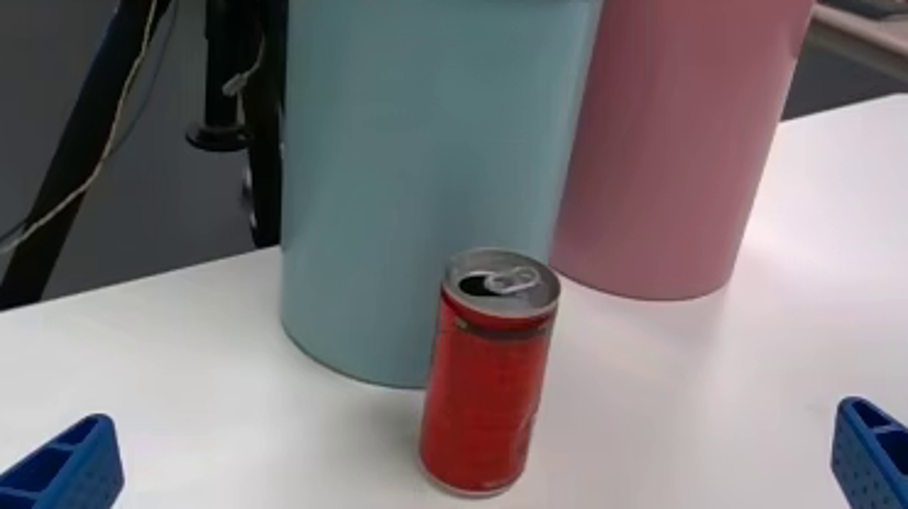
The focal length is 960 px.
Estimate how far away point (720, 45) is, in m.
0.539
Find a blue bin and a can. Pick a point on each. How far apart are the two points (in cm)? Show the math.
Blue bin: pixel (427, 135), depth ≈ 43.8 cm
Can: pixel (485, 370), depth ≈ 40.8 cm
Difference across the image ≈ 10.4 cm
Depth difference = 43.8 − 40.8 = 3.0 cm
Distance = √(difference across the image² + depth difference²) = √(10.4² + 3.0²) = 10.8 cm
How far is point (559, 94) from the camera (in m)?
0.460
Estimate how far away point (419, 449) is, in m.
0.453
